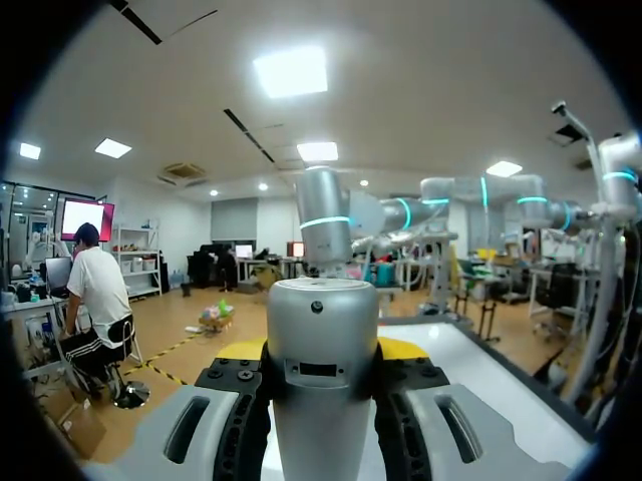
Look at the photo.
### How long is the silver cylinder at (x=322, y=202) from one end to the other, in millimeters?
188 mm.

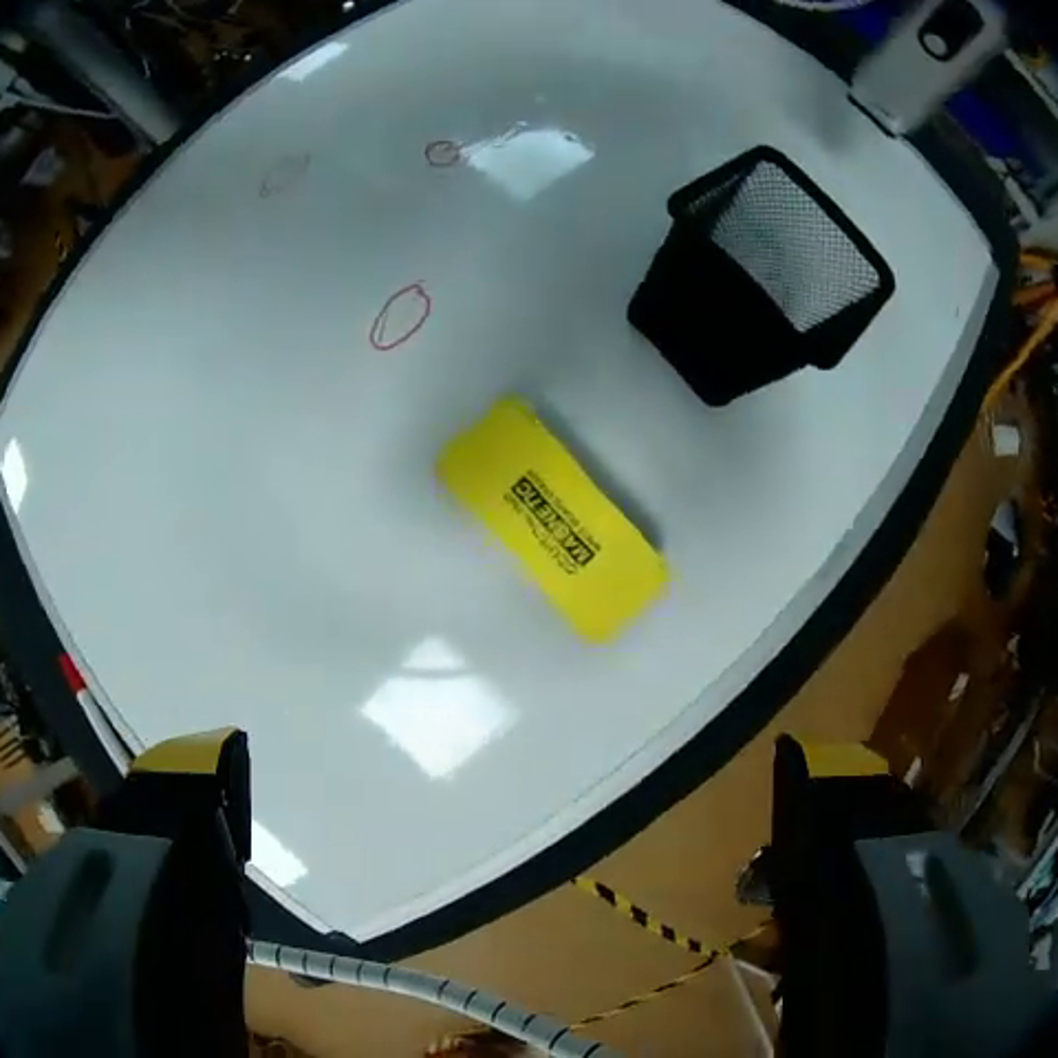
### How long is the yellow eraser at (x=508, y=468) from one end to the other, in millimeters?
109 mm.

